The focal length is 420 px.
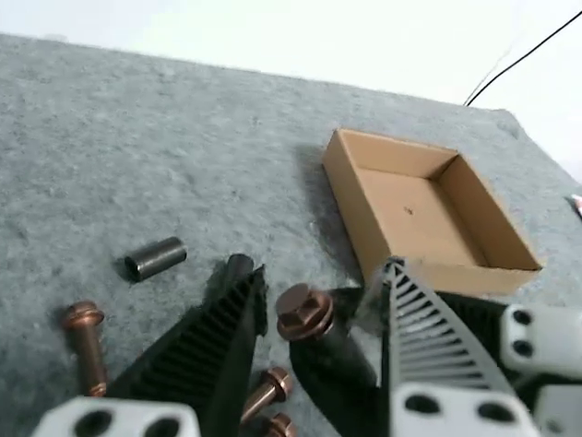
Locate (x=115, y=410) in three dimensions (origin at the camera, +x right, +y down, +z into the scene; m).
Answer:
(-0.030, 0.033, 0.072)

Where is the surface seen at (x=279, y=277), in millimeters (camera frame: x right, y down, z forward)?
(-8, 41, 290)

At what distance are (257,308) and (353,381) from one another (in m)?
0.038

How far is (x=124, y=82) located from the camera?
386mm

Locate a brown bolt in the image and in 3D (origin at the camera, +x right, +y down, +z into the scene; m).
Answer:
[304,312], at (0.004, 0.030, 0.131)

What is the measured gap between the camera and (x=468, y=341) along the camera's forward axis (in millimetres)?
89

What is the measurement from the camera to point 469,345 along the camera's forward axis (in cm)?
8.8

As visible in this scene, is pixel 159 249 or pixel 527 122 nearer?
pixel 159 249

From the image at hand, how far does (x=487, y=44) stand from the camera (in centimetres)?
60.7

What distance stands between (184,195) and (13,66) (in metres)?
0.191

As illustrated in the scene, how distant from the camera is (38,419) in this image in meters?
0.187

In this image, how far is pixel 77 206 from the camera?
27.3 cm

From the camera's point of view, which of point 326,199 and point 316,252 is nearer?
point 316,252

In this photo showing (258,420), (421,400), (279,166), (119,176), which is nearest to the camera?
(421,400)

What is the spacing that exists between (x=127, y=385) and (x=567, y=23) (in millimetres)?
777

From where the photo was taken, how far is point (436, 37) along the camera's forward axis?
565 millimetres

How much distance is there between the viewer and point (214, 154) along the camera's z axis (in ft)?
1.177

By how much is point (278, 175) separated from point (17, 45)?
25.9 centimetres
